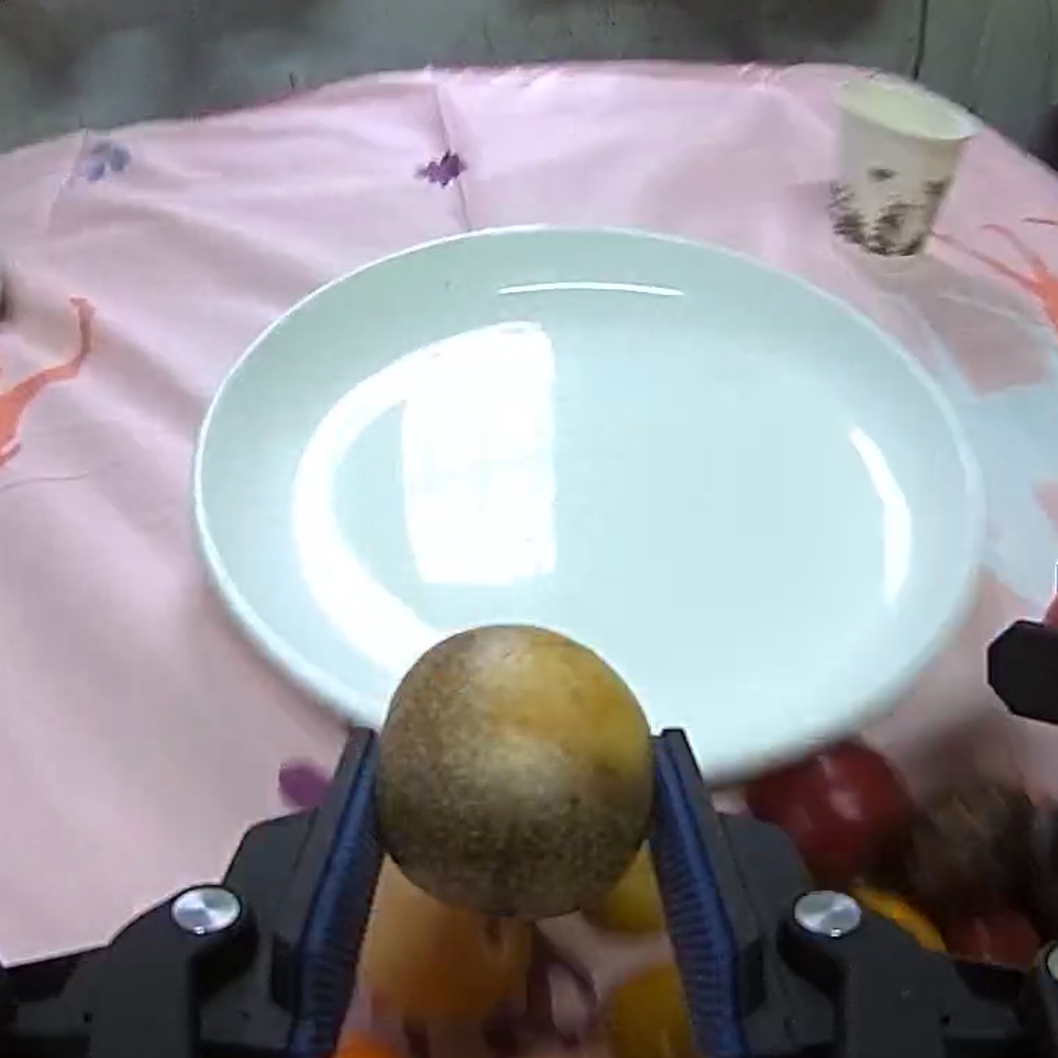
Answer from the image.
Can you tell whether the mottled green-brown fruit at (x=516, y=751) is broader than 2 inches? no
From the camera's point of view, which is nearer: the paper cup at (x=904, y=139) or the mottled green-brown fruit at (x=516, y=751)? The mottled green-brown fruit is nearer.
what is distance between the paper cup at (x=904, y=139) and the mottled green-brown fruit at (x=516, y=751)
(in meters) 0.361 meters
